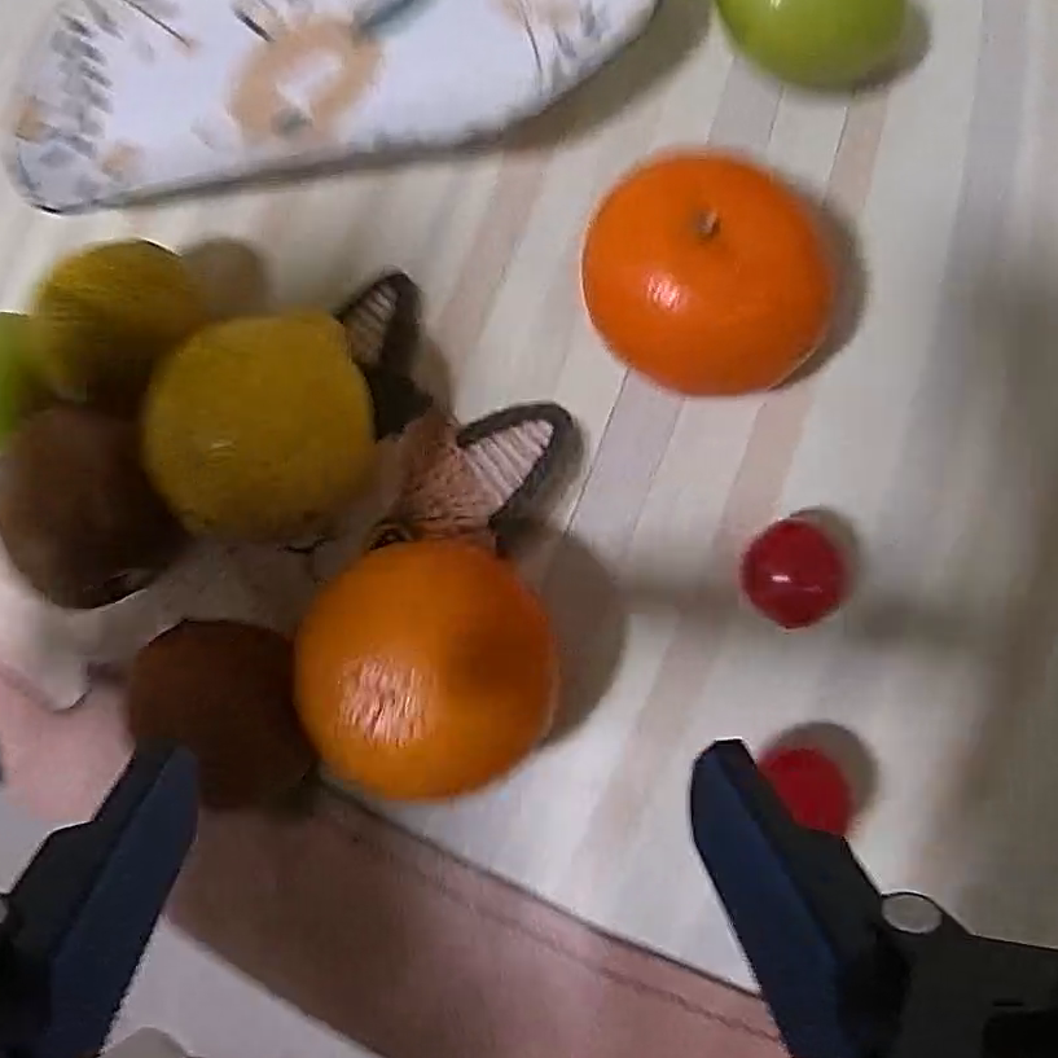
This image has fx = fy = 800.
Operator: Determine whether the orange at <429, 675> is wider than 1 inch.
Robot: yep
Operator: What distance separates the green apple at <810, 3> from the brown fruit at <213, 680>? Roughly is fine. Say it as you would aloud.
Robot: ten inches
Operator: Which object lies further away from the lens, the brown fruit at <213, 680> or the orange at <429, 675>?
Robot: the brown fruit
